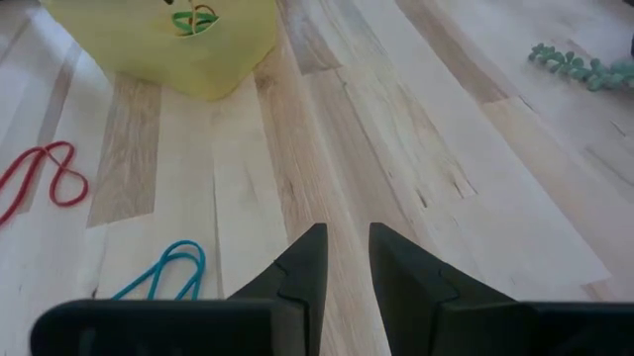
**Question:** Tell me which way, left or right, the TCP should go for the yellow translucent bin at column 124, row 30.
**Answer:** Pretty sure it's left.

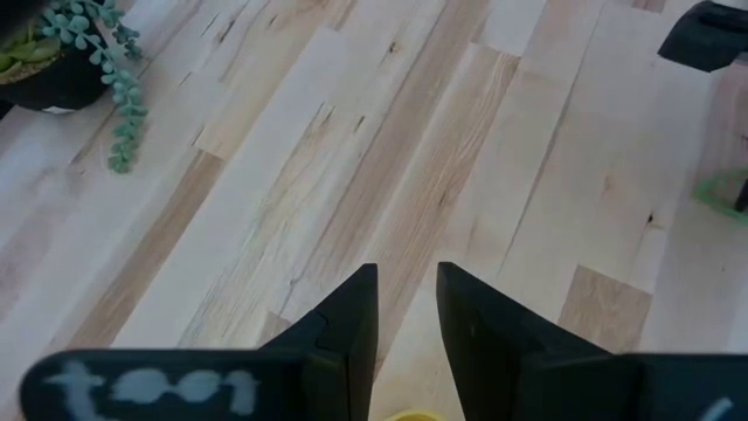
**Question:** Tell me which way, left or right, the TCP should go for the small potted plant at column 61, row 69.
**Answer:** Pretty sure it's left.

